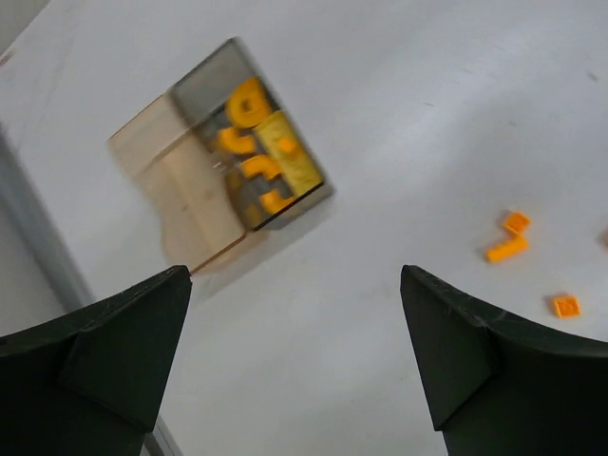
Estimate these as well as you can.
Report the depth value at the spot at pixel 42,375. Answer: Maybe 6.8 centimeters.
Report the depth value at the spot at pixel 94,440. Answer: Maybe 8.5 centimeters.
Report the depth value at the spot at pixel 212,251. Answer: Maybe 39.0 centimeters.
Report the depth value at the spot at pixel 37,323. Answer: Maybe 46.5 centimeters.
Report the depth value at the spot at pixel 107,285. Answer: Maybe 42.4 centimeters.
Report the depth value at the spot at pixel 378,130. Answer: Maybe 35.0 centimeters.
